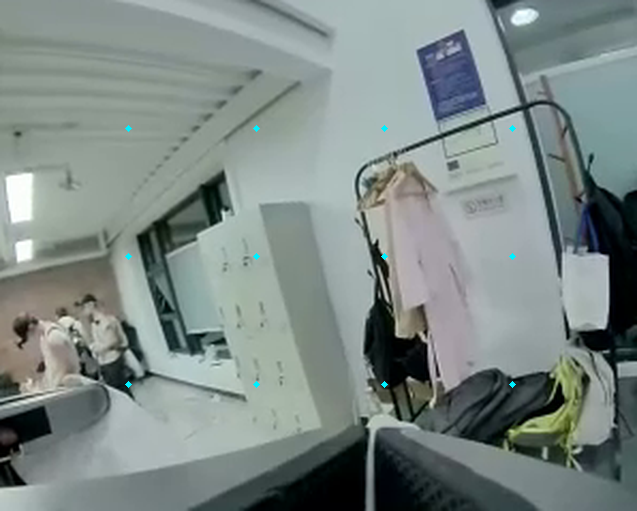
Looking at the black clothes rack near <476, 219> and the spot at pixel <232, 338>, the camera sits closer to the black clothes rack near <476, 219>.
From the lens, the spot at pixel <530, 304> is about 1.50 meters away.
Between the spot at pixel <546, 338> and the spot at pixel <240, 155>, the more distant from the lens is the spot at pixel <240, 155>.
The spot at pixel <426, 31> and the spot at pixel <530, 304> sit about 1.67 meters from each other.
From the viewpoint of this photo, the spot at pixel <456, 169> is 1.64 meters away.
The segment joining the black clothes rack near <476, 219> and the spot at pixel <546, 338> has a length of 0.78 meters.
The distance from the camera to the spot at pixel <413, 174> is 1.44 meters.
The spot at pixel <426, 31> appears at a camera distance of 1.59 meters.
